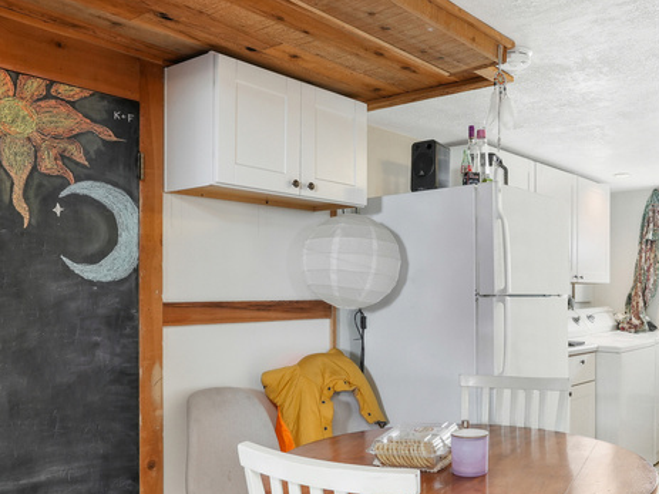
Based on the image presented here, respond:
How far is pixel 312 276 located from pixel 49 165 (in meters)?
1.01

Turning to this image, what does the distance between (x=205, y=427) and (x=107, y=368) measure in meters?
0.43

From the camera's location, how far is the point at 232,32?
2.42 m

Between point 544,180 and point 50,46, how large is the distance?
9.68ft

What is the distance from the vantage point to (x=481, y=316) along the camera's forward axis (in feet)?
9.12

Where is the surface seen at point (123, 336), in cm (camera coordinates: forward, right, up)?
(261, -75, -35)

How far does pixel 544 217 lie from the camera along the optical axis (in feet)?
10.2

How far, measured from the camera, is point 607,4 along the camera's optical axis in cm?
204

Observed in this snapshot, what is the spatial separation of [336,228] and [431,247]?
0.53 metres

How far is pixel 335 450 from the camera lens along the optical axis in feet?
6.51

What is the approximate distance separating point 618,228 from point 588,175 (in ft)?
3.00

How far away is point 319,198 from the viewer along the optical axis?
9.55ft

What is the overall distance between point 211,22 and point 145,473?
1701 millimetres

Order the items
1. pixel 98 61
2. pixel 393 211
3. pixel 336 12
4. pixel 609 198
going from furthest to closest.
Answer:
pixel 609 198, pixel 393 211, pixel 98 61, pixel 336 12

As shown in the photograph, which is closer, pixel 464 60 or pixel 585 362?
pixel 464 60

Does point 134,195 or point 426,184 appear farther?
point 426,184

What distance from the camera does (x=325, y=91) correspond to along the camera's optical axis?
2928mm

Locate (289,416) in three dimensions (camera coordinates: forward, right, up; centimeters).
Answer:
(281, -15, -73)

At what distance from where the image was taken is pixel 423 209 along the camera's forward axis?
305 cm

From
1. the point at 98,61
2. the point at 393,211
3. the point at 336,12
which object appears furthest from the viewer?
the point at 393,211

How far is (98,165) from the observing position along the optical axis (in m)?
2.60

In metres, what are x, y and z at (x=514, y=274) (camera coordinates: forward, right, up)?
(2.85, 0.86, -0.12)

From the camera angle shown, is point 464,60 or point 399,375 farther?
point 399,375
